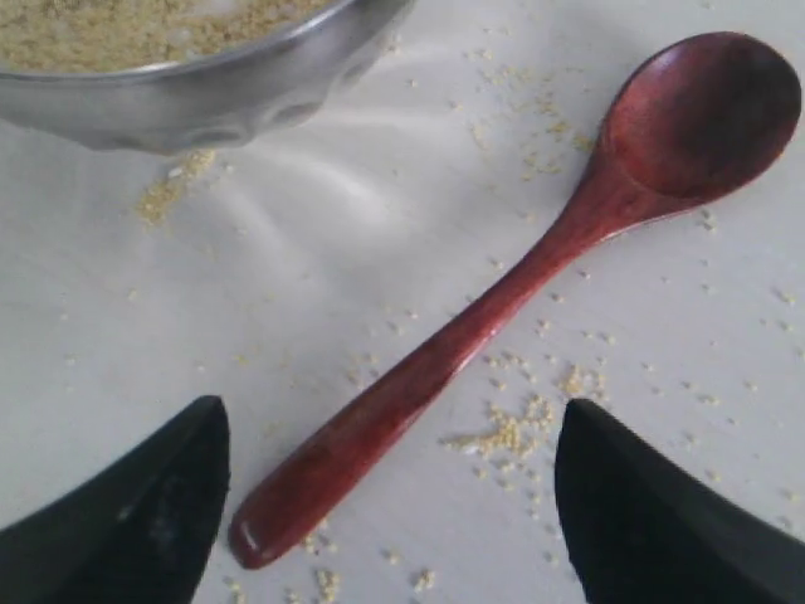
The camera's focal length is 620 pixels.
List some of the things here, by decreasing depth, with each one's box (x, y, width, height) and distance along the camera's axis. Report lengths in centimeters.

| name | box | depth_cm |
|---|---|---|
| red wooden spoon | [229, 33, 572, 536] | 17.2 |
| yellow grain | [414, 569, 21, 24] | 14.1 |
| metal bowl | [0, 0, 415, 155] | 11.5 |

